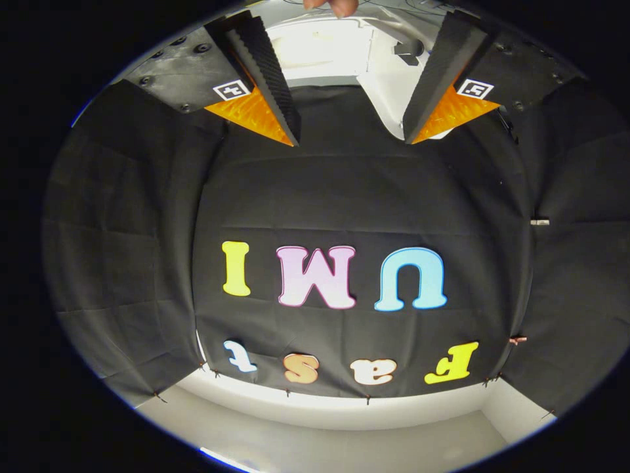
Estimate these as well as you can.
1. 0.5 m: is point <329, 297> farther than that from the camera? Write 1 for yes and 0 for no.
1
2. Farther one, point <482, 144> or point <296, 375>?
point <296, 375>
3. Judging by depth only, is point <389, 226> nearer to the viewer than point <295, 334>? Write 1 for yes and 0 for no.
1
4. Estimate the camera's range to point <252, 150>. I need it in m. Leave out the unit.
1.092
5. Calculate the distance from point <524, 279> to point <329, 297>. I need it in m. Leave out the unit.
1.106
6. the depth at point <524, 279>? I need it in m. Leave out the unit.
0.744
